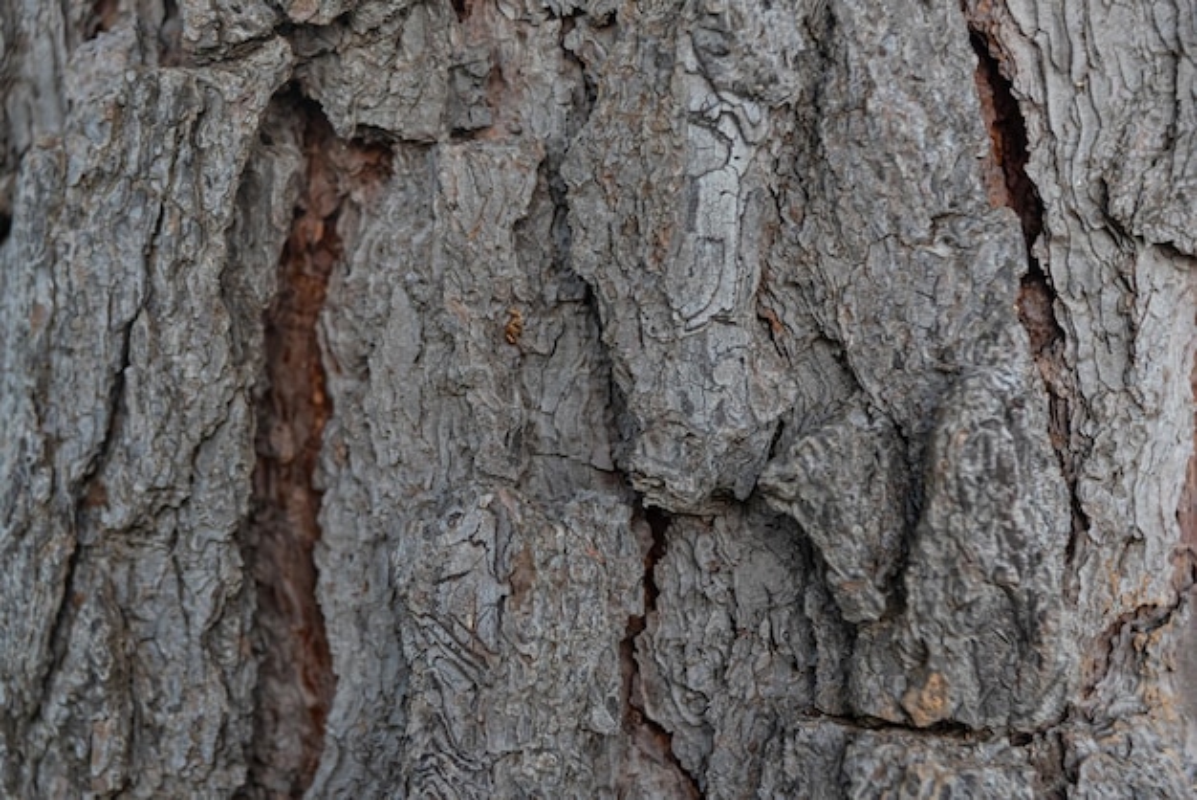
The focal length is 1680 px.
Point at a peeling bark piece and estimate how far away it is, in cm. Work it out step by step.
Pixel: (979, 573)
Edge pixels: (960, 722), (1010, 374)
Apparent size = sqrt((1010 - 960)**2 + (722 - 374)**2) = 352 px
Physical size ~ 8.5 cm
Distance = focal length * physical size / apparent size = 1680 * 8.5 / 352 = 40.6 cm
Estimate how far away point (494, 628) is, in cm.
43.3
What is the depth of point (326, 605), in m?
0.468
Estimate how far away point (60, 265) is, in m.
0.453
